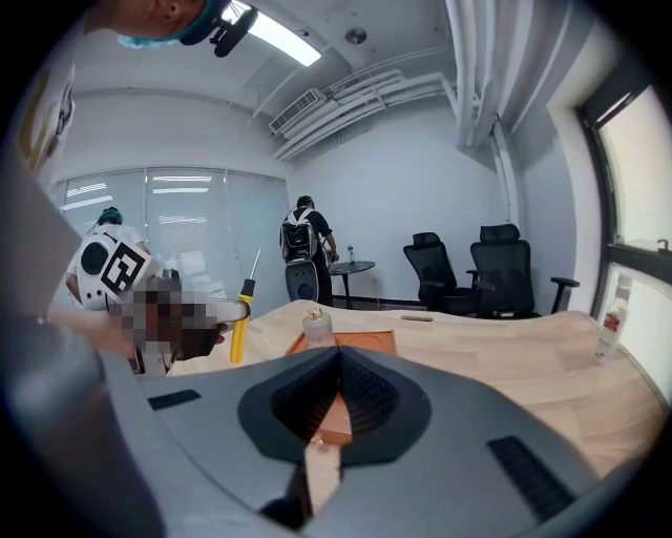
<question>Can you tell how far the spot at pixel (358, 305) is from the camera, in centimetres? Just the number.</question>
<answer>239.6</answer>
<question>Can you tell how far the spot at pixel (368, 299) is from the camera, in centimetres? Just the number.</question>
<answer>242.4</answer>
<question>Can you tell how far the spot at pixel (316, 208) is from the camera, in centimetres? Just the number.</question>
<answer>257.5</answer>
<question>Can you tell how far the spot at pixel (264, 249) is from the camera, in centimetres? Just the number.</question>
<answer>225.9</answer>
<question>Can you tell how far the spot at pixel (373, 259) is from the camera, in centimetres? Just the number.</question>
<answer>224.6</answer>
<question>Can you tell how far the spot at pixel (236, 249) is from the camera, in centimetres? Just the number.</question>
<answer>192.6</answer>
